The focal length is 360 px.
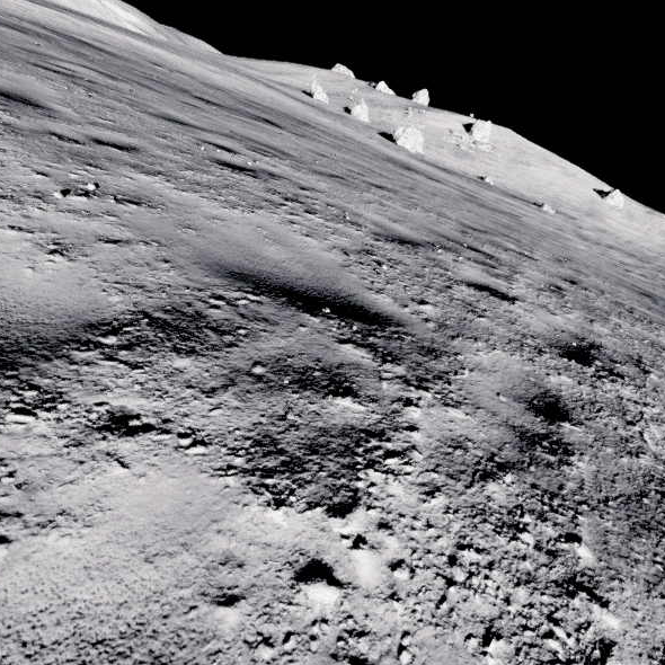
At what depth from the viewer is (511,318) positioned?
3.26 metres

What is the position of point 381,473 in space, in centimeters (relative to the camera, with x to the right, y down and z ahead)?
(16, 48, 121)

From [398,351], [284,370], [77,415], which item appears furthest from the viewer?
[398,351]

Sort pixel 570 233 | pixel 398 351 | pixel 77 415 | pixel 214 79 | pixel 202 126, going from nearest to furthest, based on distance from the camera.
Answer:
1. pixel 77 415
2. pixel 398 351
3. pixel 202 126
4. pixel 214 79
5. pixel 570 233

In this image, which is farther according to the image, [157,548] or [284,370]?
[284,370]

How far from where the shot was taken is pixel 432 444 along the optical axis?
4.62ft

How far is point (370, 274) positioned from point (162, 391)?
6.64 ft

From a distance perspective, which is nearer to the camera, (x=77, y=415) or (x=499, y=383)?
(x=77, y=415)

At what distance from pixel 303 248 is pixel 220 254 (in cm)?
81

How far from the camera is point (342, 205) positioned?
468 cm

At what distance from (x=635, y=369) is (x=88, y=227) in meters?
4.35

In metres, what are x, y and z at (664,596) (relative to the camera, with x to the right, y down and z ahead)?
(1.08, 0.86, 1.18)

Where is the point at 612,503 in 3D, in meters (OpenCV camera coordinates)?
(1.16, 0.71, 1.50)

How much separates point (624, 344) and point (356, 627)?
4.44 meters

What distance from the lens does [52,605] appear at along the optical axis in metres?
0.70

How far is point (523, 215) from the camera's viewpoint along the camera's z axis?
21.0m

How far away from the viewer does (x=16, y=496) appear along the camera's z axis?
829 millimetres

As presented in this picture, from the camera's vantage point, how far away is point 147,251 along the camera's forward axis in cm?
191

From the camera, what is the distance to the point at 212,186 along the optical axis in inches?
132

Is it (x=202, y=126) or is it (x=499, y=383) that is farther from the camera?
(x=202, y=126)

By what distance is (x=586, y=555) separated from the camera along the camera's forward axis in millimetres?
1209

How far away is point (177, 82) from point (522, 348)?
1326 cm

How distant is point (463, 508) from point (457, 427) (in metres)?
0.41
